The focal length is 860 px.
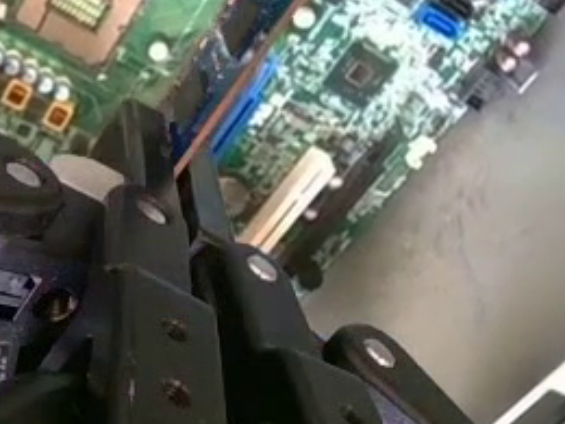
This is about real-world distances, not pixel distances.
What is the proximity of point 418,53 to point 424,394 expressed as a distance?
0.824 feet

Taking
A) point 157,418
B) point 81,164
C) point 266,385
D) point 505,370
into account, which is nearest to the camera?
point 157,418

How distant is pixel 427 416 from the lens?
0.370 ft

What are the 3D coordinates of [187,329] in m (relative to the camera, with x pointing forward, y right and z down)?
(0.094, -0.010, 0.013)

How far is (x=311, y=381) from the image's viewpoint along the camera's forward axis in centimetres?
9.7

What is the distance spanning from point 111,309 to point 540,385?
0.180 metres

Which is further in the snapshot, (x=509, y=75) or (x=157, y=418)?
(x=509, y=75)

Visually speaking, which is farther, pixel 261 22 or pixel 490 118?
pixel 490 118

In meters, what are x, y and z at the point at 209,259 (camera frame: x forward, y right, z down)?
(0.127, -0.011, 0.007)

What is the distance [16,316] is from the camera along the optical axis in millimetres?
108

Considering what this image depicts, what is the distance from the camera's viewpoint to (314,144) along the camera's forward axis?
367mm

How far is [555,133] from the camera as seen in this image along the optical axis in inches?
12.76

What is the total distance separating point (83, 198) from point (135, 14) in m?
0.214

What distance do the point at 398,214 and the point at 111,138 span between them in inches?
9.71

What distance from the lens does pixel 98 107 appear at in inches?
13.50

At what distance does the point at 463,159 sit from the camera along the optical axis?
1.183 feet

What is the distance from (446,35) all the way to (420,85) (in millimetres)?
25

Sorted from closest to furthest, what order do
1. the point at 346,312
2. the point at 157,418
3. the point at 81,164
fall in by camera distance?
1. the point at 157,418
2. the point at 81,164
3. the point at 346,312

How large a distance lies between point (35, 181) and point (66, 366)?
2.7 centimetres

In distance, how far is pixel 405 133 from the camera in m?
0.370

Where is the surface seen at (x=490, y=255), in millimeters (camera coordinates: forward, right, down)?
(325, 72, 15)

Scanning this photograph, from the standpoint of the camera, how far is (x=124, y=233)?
0.373 ft

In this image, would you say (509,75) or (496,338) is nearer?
(496,338)
